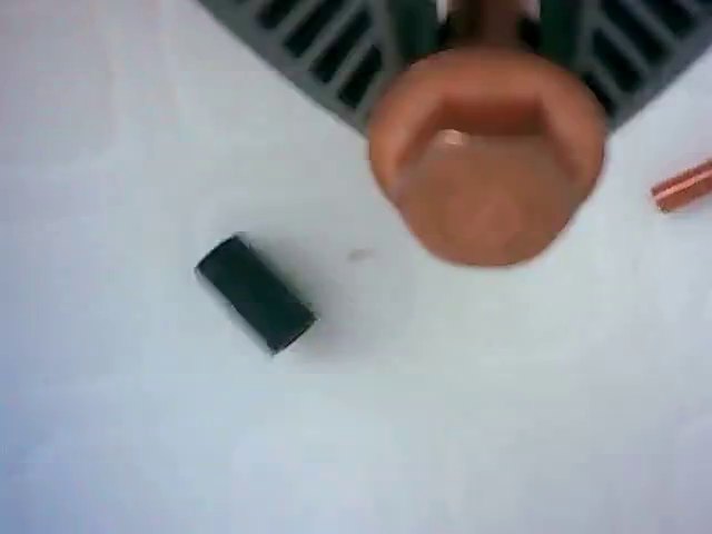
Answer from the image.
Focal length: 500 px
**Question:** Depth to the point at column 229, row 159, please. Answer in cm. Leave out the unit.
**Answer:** 29.4

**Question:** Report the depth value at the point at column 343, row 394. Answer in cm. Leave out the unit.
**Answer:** 29.6

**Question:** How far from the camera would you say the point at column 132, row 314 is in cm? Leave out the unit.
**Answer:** 28.2

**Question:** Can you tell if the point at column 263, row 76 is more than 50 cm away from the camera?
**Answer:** no

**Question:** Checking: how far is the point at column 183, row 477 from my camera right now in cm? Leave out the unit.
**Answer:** 28.2

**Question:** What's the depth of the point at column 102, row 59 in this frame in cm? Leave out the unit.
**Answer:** 28.6

